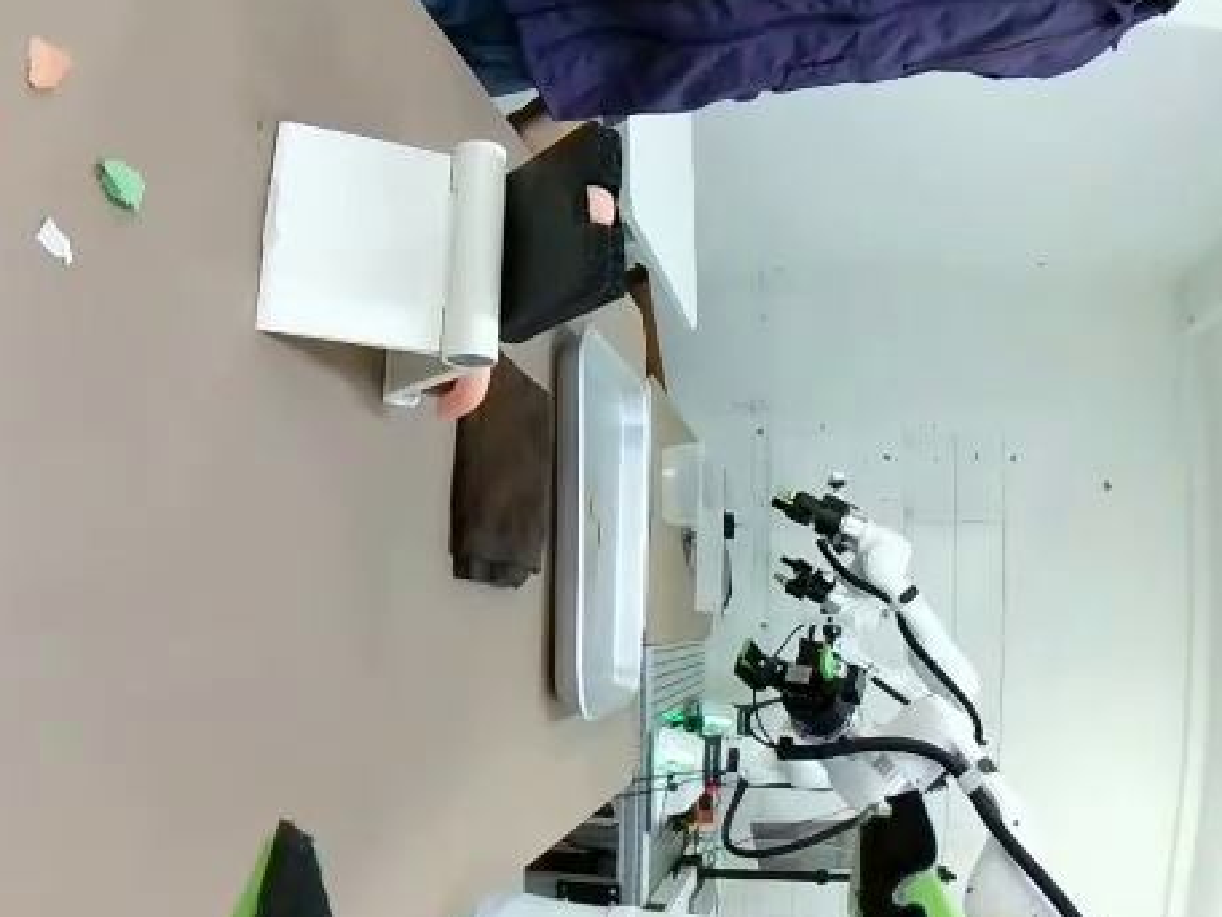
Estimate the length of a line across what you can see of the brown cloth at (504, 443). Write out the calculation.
Real size ≈ 16.1 cm
Opposite edges: (495, 583), (510, 363)
Size in pixels = √((510 − 495)² + (583 − 363)²) = 221 px
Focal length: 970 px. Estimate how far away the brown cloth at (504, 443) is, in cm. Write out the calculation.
Distance from the camera = focal length × real size ÷ size in pixels = 970 × 16.1 ÷ 221 = 70.7 cm
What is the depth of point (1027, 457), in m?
3.38
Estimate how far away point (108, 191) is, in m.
0.31
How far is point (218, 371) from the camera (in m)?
0.38
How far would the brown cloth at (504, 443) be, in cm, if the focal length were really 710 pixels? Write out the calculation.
Distance from the camera = focal length × real size ÷ size in pixels = 710 × 16.1 ÷ 221 = 51.7 cm
